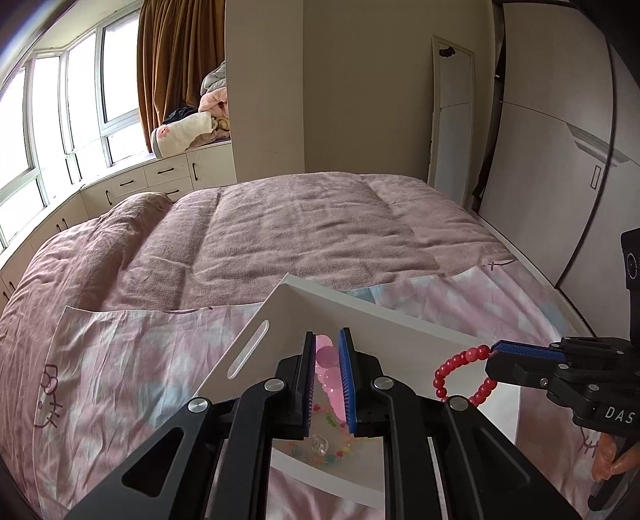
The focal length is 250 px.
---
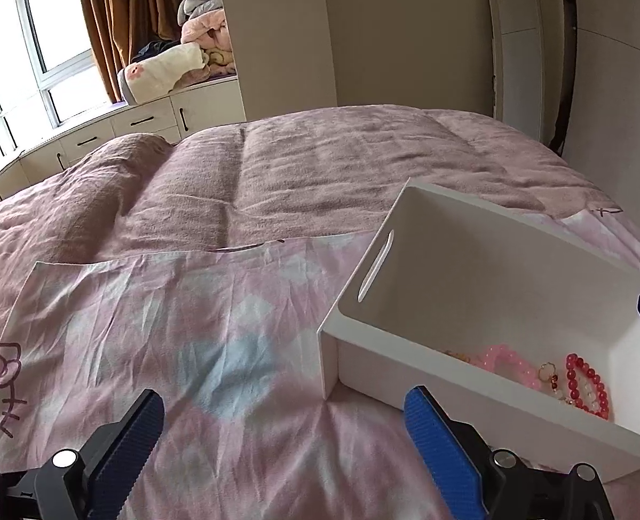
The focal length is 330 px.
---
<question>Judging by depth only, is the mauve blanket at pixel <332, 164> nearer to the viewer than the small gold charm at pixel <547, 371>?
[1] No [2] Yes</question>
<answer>[1] No</answer>
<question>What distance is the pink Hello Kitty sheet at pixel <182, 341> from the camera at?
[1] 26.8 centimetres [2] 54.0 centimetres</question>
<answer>[1] 26.8 centimetres</answer>
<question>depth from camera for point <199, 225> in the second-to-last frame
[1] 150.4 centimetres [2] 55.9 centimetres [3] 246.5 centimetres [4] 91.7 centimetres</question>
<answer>[2] 55.9 centimetres</answer>
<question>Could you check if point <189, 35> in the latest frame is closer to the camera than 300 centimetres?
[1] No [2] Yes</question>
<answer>[2] Yes</answer>
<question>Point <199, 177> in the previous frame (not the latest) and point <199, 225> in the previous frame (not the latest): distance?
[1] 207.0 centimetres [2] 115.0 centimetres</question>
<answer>[2] 115.0 centimetres</answer>
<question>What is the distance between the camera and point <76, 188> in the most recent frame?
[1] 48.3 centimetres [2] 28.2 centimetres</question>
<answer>[1] 48.3 centimetres</answer>
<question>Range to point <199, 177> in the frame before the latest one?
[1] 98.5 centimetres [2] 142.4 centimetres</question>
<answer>[2] 142.4 centimetres</answer>
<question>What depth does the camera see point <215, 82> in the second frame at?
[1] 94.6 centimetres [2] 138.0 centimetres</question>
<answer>[2] 138.0 centimetres</answer>
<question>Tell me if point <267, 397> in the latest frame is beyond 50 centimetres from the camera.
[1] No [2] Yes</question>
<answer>[1] No</answer>
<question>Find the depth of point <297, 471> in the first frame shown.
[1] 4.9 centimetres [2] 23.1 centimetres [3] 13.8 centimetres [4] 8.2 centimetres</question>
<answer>[3] 13.8 centimetres</answer>
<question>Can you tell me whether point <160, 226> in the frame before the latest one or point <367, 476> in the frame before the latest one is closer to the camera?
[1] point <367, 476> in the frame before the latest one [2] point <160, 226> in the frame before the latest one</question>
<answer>[1] point <367, 476> in the frame before the latest one</answer>
